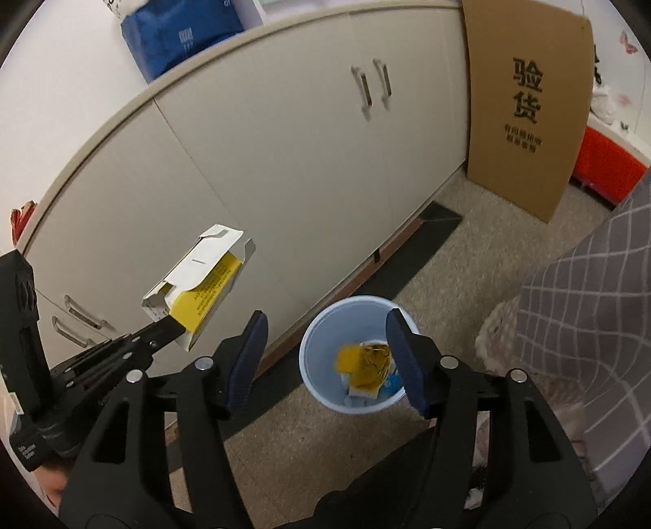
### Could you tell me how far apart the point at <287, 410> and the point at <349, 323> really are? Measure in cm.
approx 36.5 cm

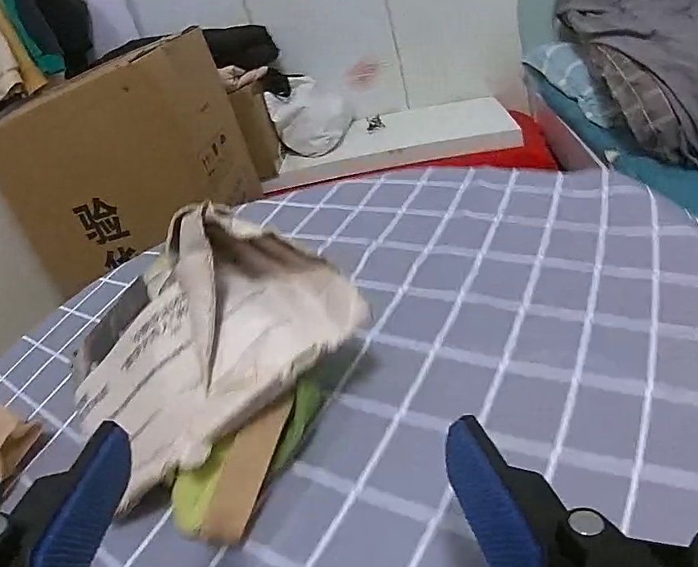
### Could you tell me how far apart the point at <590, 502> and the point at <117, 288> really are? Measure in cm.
approx 33.1 cm

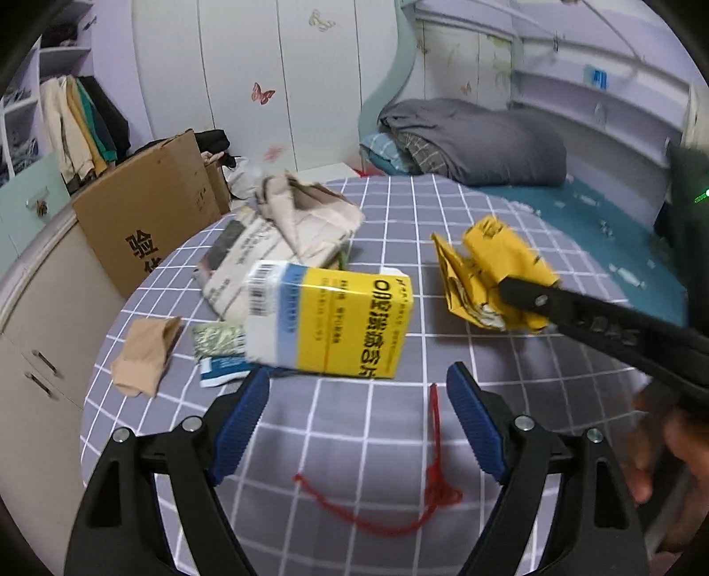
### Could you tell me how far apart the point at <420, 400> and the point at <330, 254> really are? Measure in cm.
approx 12.3 cm

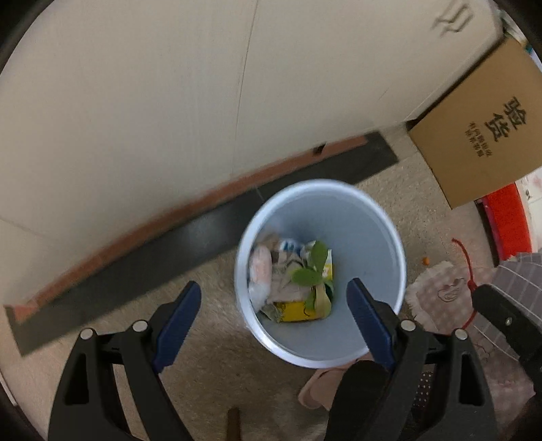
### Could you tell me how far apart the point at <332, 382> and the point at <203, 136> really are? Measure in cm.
approx 54.6 cm

